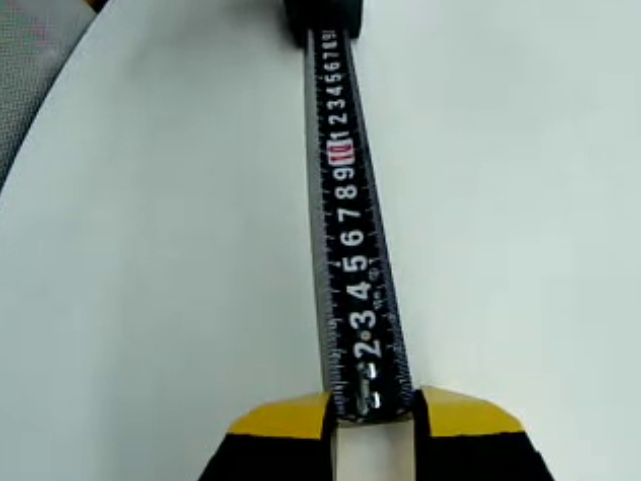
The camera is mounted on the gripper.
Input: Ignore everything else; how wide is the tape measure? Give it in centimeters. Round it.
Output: Roughly 2 centimetres
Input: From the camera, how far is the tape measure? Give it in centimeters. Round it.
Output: Roughly 12 centimetres
